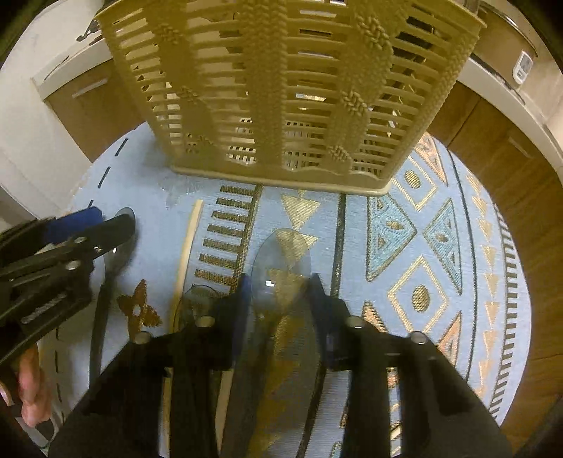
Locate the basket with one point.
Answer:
(281,88)

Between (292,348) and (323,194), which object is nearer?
(292,348)

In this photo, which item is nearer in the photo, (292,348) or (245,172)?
(292,348)

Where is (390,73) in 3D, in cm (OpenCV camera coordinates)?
(4.6, -6.5, 6.5)

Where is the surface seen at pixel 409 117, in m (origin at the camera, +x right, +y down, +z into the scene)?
(0.066, -0.057, 0.086)

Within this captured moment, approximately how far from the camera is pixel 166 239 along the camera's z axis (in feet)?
0.46

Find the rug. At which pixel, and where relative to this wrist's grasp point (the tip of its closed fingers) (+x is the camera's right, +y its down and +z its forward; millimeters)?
(404, 225), offset (93, -39, 15)

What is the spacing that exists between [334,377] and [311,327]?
1.45 inches

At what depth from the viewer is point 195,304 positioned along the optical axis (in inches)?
4.88

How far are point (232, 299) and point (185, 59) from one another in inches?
4.55

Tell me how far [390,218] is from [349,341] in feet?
0.35

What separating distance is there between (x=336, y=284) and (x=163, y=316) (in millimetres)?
115

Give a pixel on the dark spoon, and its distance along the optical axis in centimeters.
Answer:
(106, 281), 12.6 centimeters

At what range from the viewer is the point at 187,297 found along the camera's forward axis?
12.5cm

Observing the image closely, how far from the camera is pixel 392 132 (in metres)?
0.10

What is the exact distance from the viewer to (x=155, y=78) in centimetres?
8.0

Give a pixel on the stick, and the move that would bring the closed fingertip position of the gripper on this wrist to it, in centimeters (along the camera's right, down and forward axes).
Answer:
(190, 239), offset (-6.3, -3.0, 1.2)

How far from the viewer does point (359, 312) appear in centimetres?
12.2

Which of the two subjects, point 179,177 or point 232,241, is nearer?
point 232,241

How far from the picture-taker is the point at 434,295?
4.86 inches

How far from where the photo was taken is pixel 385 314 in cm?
12.1

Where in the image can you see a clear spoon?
[281,260]
